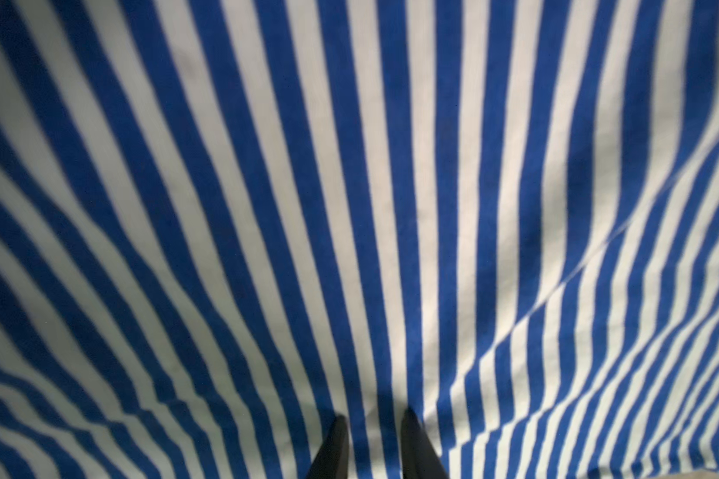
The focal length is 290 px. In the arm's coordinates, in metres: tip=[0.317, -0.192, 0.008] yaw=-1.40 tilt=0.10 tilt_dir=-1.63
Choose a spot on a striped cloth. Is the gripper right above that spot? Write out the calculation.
Striped cloth: pixel (307, 207)
Spot straight below the gripper: (373, 417)
Gap right in the image ≈ -0.015 m
Gap up in the image ≈ 0.067 m
Image right, in the arm's axes = (cos(yaw), sin(yaw)) = (cos(-1.40), sin(-1.40)) = (0.170, -0.985)
Image up, in the arm's axes = (-sin(yaw), cos(yaw)) = (0.985, 0.170)
Move = gap right × image right + gap up × image up = -0.015 × (0.170, -0.985) + 0.067 × (0.985, 0.170) = (0.063, 0.026) m
Target = tip + move = (0.317, -0.192) + (0.063, 0.026) = (0.380, -0.166) m
Length of the move = √(0.063² + 0.026²) = 0.068 m
Lined up (within 0.02 m)? 0.068 ≥ 0.02, so no
